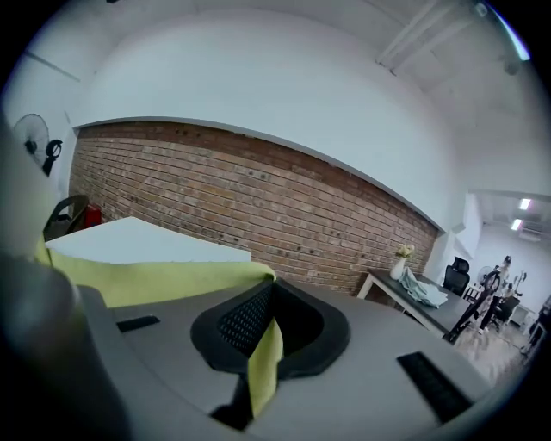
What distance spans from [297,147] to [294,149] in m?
0.034

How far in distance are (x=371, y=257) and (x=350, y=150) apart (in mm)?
953

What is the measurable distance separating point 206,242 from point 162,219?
50.9 cm

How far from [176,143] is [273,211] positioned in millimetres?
888

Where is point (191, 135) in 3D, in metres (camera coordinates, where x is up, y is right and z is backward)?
(0.588, -0.604, -0.747)

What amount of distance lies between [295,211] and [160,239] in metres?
0.826

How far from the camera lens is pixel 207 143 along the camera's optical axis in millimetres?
771

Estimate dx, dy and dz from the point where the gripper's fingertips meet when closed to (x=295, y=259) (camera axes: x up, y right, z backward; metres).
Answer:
(-0.266, 0.158, -0.844)

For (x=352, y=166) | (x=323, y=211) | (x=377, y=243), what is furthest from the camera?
(x=377, y=243)

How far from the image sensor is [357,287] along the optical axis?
107.0cm

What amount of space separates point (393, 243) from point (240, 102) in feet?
5.709

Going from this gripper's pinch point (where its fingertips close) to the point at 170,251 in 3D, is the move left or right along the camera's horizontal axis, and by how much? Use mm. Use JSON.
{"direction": "left", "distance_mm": 470}

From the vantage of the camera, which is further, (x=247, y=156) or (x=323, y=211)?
(x=323, y=211)

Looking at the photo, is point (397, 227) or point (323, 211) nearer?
point (323, 211)

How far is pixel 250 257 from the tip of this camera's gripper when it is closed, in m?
0.617

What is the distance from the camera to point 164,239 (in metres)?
0.542

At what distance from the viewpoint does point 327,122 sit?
686mm

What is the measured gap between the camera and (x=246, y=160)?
2.675 ft

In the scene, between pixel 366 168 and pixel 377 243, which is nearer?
pixel 366 168

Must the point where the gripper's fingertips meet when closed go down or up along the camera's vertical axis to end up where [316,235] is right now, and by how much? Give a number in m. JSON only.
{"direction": "down", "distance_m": 0.081}

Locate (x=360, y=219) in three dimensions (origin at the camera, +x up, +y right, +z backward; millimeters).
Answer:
(-13, 690, -954)

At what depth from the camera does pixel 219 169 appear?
2.648ft

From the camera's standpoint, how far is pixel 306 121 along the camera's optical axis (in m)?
0.676

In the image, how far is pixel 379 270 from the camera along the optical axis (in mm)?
1025

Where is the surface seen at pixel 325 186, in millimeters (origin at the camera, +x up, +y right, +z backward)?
(223, 353, -887)

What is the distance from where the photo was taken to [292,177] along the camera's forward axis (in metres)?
0.859

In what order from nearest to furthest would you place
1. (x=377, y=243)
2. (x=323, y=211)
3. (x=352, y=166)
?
(x=352, y=166) → (x=323, y=211) → (x=377, y=243)
